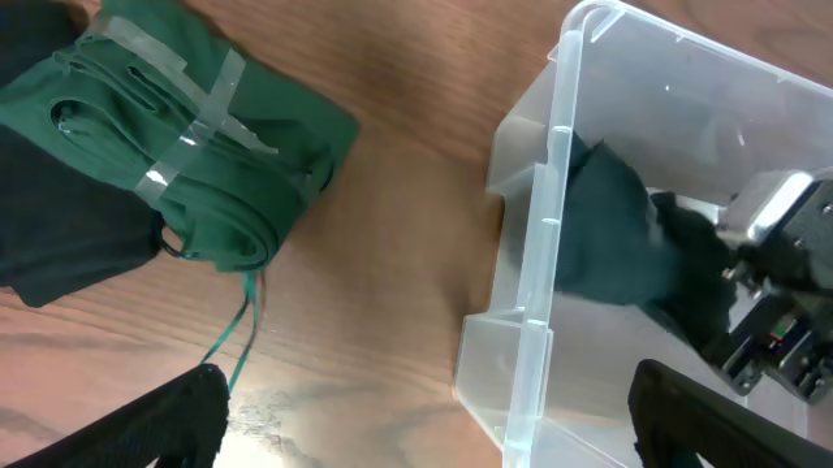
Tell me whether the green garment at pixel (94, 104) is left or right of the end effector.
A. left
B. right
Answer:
A. left
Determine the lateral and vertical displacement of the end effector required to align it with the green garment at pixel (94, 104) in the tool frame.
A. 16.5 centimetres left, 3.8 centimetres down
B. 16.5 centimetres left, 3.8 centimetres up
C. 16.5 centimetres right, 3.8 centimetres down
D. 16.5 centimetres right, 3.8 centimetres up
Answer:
B. 16.5 centimetres left, 3.8 centimetres up
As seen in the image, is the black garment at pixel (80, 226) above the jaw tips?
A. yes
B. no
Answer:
A. yes
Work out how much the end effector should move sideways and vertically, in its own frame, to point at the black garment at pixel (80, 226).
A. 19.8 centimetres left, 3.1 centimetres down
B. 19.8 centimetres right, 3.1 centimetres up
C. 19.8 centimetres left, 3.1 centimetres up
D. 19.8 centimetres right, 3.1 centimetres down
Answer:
A. 19.8 centimetres left, 3.1 centimetres down
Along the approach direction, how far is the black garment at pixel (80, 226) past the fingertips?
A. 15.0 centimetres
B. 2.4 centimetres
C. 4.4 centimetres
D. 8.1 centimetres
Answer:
A. 15.0 centimetres
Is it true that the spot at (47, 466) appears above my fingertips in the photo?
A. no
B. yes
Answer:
A. no
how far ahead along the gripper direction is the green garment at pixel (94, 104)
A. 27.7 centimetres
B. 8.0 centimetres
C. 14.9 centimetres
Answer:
C. 14.9 centimetres
